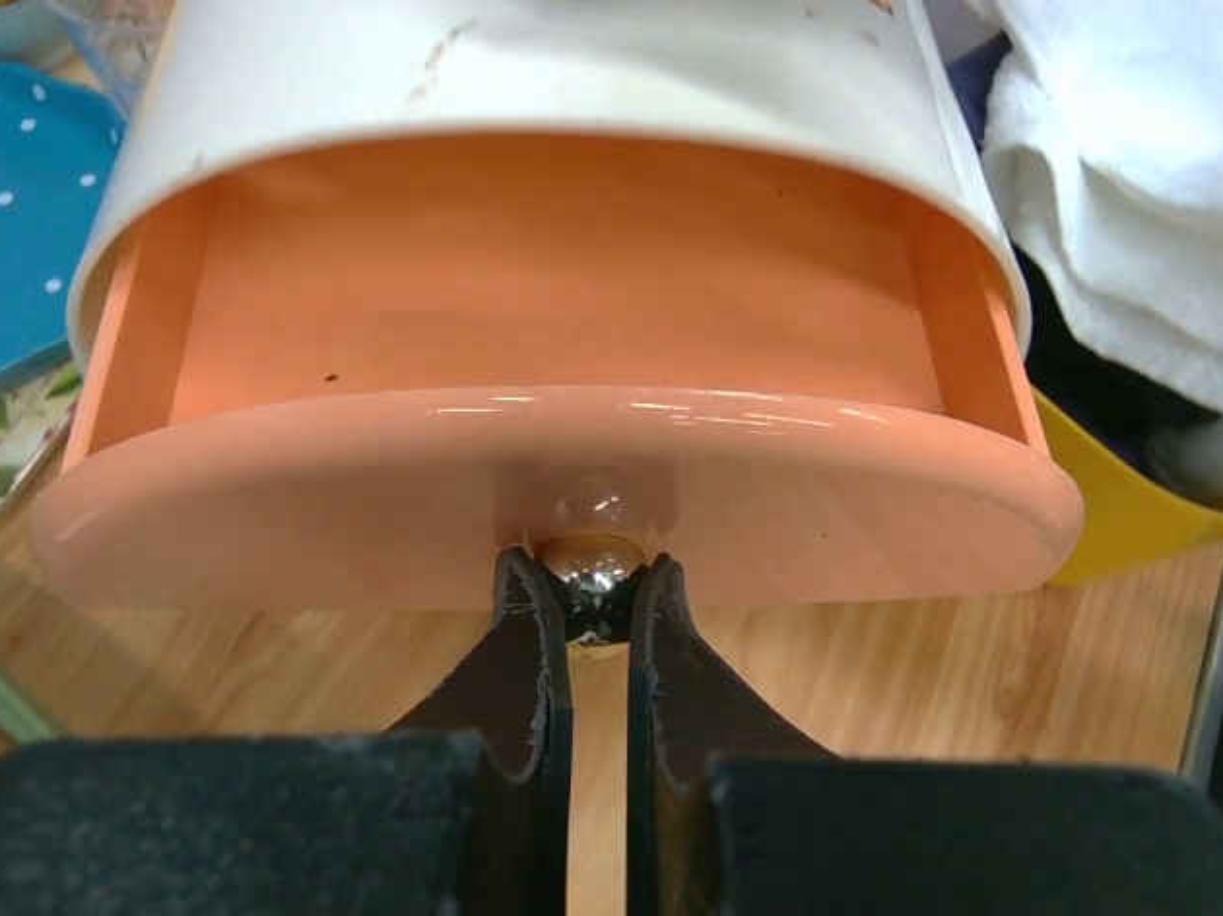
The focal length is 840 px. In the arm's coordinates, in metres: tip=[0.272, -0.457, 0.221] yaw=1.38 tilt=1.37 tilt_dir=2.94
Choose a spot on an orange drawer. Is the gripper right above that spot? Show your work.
Orange drawer: at (550, 466)
Going straight down, the gripper lands at: (603, 572)
Offset right in the picture ≈ -0.009 m
Offset up in the picture ≈ 0.000 m
Picture right, in the arm's axes = (cos(yaw), sin(yaw)) = (cos(1.38), sin(1.38)) = (0.190, 0.982)
Picture up, in the arm's axes = (-sin(yaw), cos(yaw)) = (-0.982, 0.190)
Move = offset right * picture right + offset up * picture up = -0.009 * (0.190, 0.982) + 0.000 * (-0.982, 0.190) = (-0.002, -0.009) m
Goal = tip + move = (0.272, -0.457) + (-0.002, -0.009) = (0.270, -0.466) m
Length of the move = sqrt((-0.002)^2 + (-0.009)^2) = 0.009 m
Lined up (within 0.02 m)? 0.009 < 0.02, so yes
